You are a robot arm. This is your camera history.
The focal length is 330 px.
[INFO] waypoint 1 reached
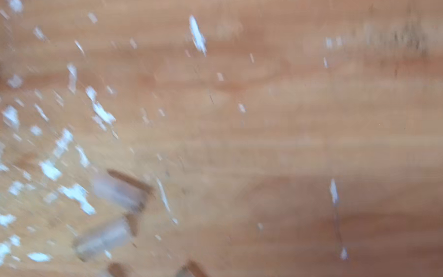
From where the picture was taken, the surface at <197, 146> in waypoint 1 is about 0.227 m away.
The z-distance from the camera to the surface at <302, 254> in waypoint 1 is 0.203 m.
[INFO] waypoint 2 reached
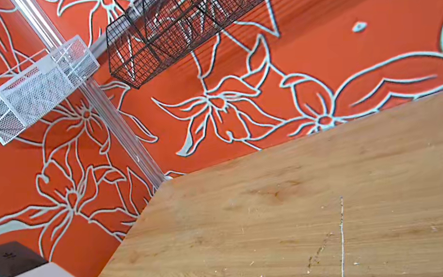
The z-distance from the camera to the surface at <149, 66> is 0.760 m.
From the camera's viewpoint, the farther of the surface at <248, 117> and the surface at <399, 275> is the surface at <248, 117>.
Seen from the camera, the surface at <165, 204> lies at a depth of 0.830 m.
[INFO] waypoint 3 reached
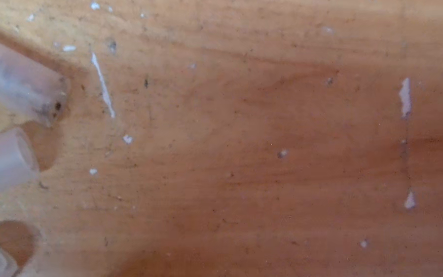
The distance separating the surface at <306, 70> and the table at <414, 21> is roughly 0.043 m.
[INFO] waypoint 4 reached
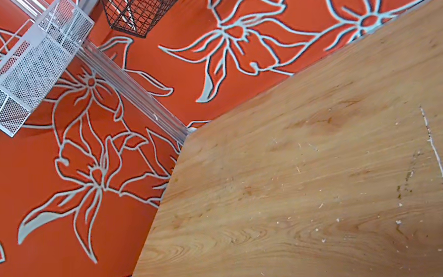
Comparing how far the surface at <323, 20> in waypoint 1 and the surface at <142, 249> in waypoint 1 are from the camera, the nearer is the surface at <142, 249> in waypoint 1.
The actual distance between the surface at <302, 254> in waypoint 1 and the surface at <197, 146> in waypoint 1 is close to 0.089 m.
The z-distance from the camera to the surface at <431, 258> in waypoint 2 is 0.369 m.
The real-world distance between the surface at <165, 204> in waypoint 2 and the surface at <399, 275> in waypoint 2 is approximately 0.560 m.
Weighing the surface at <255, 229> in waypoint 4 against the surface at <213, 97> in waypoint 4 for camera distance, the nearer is the surface at <255, 229> in waypoint 4.
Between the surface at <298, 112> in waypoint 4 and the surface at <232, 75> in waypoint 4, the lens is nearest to the surface at <298, 112> in waypoint 4.
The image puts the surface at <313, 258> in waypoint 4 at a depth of 0.406 m.
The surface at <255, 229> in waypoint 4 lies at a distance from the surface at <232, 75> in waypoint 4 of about 0.375 m.
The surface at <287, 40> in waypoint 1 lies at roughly 0.249 m from the camera.
